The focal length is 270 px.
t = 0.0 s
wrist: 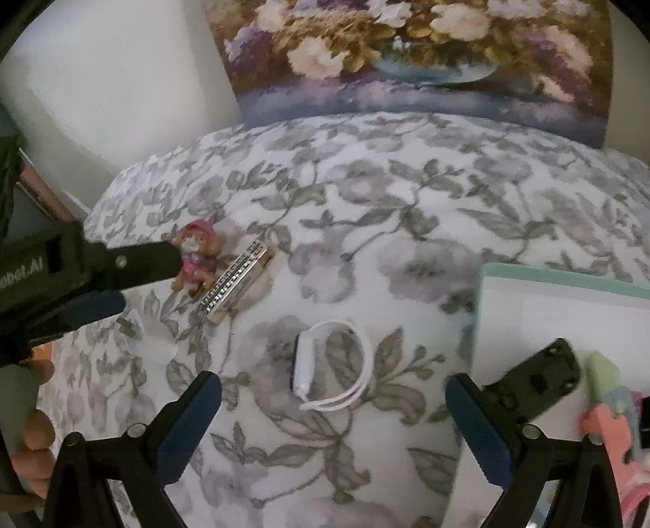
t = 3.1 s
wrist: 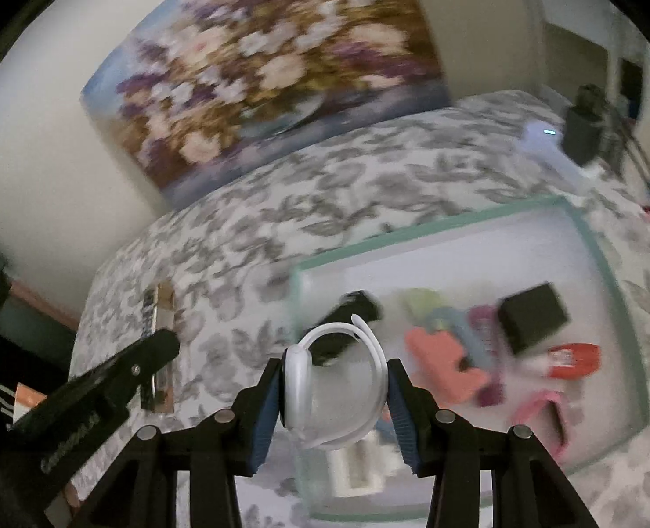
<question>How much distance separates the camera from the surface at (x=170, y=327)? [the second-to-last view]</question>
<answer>About 8.8in.</answer>
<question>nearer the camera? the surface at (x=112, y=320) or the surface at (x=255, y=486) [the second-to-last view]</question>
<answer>The surface at (x=255, y=486).</answer>
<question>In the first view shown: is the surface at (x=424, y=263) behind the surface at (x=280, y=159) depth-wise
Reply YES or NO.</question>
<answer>NO.</answer>
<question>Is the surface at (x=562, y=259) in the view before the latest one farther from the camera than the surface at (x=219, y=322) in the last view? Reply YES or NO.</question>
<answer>NO.</answer>
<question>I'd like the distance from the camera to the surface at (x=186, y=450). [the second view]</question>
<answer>About 2.2in.</answer>
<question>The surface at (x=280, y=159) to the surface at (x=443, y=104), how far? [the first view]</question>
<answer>About 9.3in.</answer>
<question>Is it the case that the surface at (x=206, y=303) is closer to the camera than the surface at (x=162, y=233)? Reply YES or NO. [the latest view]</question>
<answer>YES.</answer>
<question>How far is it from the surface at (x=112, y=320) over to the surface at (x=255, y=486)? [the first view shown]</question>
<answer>About 10.4in.</answer>
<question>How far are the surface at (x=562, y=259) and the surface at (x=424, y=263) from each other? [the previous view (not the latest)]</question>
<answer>About 5.0in.</answer>
